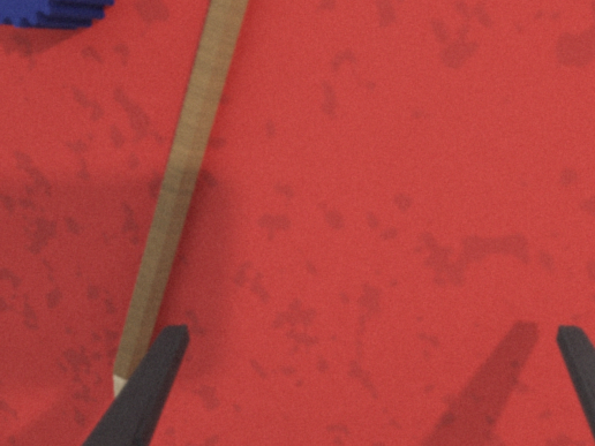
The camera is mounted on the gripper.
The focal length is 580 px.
[request] How far do I need to slide sideways to line up with the pencil (centimeters)?
[reply] That's 4.3 centimetres left.
[request] From the wrist camera view, is the point at 68,97 on the gripper's left side? Yes or no?
[reply] Yes
[request] What distance is the pencil from the camera at (centimeters)?
[reply] The depth is 13.3 centimetres.
